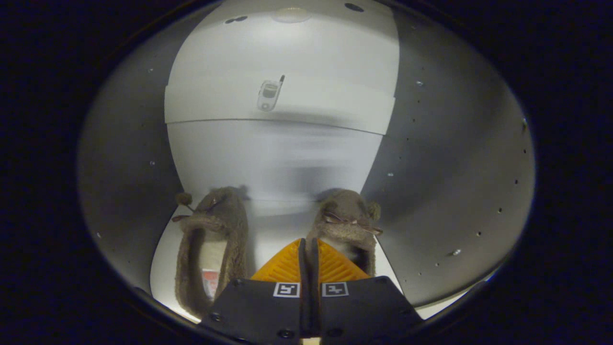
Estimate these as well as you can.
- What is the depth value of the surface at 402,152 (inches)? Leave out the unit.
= 6.8
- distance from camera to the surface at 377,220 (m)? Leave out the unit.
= 0.219
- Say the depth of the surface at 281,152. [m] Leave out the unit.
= 0.226
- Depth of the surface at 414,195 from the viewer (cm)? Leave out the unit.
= 14.8
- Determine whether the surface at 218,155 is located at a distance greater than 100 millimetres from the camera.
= yes
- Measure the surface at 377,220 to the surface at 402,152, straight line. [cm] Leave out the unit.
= 12.2
